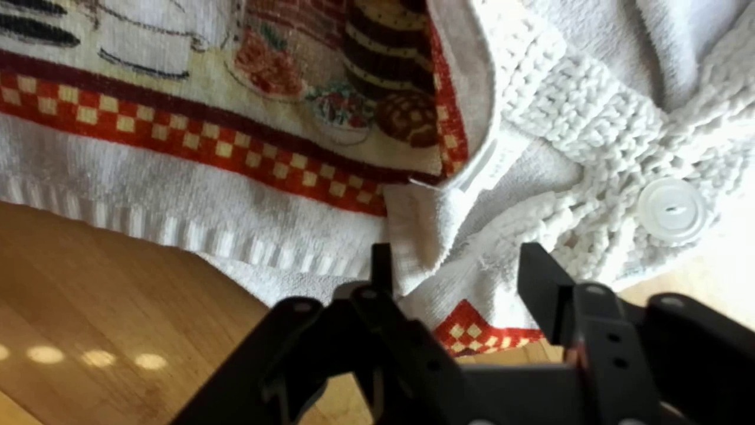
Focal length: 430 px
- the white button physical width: 3.8 centimetres.
